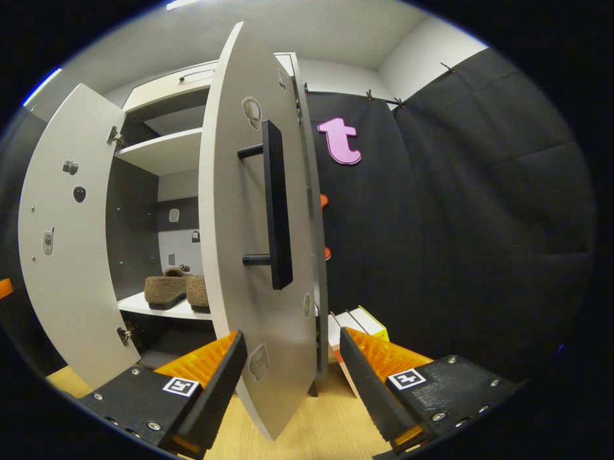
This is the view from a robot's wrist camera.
distance from camera to pixel (318, 324): 38cm.
nearer item, pixel (417, 264) vs pixel (131, 270): Pixel (131, 270).
lens-to-pixel (143, 188) distance: 51cm.
